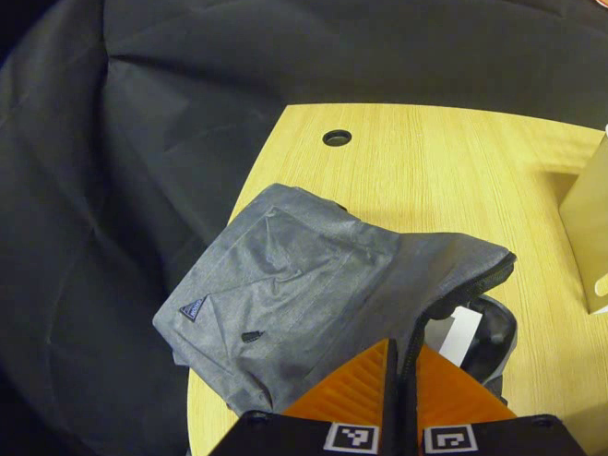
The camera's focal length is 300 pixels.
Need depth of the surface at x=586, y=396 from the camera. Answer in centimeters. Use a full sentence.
In this image, the depth of the surface at x=586, y=396 is roughly 19.0 cm.
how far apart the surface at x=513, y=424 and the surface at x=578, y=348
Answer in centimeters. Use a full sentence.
The estimated distance from the surface at x=578, y=348 to the surface at x=513, y=424 is 37.6 cm.
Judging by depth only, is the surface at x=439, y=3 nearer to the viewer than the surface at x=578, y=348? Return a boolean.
false
